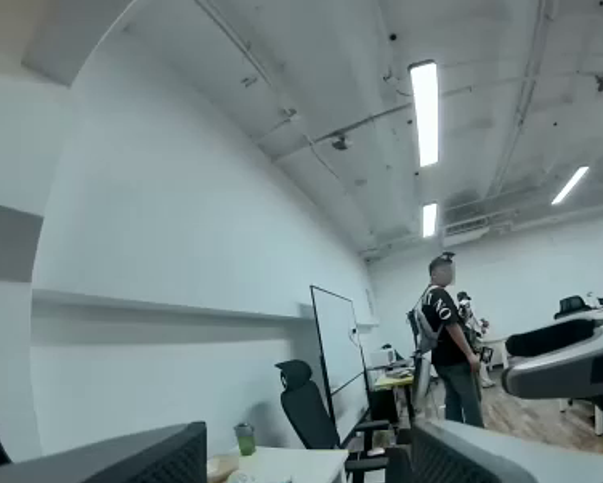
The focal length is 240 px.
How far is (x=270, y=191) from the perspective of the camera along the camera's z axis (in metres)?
2.157

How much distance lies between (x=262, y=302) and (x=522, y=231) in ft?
18.361

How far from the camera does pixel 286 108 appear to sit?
1.909m

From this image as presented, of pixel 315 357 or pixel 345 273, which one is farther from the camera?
pixel 345 273

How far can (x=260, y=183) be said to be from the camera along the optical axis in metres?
2.035

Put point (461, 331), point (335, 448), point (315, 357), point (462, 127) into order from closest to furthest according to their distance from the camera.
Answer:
point (335, 448) < point (461, 331) < point (315, 357) < point (462, 127)

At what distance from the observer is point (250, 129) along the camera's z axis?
2063 millimetres

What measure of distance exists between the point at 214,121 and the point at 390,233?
3.899 meters

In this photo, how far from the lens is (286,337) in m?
1.822

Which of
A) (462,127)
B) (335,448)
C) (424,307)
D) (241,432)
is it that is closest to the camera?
(241,432)

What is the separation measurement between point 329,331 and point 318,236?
4.287 ft

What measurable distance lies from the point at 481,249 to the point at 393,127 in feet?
11.733

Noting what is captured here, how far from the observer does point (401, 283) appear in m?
4.884

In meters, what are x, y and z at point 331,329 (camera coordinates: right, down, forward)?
(0.253, 0.746, 1.946)

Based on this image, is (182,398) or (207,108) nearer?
(182,398)

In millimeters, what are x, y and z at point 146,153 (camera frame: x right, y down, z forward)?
(-717, -444, 1056)

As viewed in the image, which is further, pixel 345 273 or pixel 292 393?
pixel 345 273

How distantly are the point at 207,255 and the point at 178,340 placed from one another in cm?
44.1

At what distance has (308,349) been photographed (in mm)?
2099

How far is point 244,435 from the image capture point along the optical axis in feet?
2.692

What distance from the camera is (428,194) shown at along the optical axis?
3.791 meters

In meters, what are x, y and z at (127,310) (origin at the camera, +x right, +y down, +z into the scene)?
(-0.722, 0.247, 0.851)

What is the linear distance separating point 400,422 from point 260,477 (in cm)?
256.3
